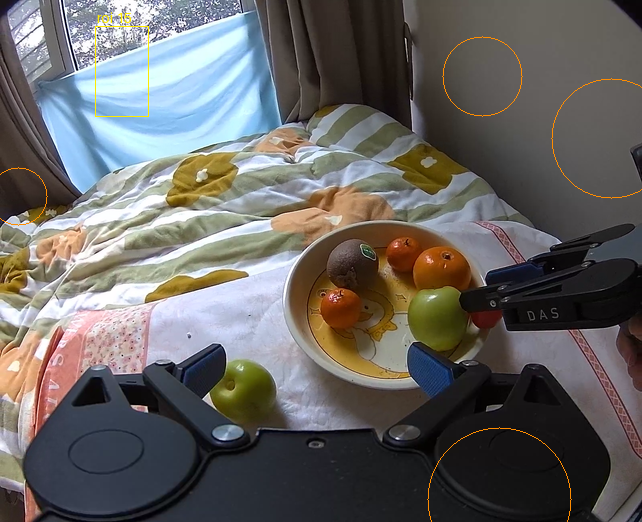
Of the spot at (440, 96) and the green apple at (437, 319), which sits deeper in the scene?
The spot at (440, 96).
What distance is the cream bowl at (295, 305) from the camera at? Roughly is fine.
Approximately 28 cm.
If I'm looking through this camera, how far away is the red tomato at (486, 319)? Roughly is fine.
Approximately 21 cm.
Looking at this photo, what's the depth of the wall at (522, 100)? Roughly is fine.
Approximately 61 cm.
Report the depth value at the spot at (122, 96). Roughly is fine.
Approximately 98 cm.
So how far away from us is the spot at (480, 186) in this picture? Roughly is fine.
Approximately 64 cm.
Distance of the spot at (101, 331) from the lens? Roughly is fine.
Approximately 31 cm.
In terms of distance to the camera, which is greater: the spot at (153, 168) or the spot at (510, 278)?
The spot at (153, 168).
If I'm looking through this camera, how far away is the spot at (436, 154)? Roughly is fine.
Approximately 81 cm.
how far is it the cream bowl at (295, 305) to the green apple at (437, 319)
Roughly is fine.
Approximately 13 cm.
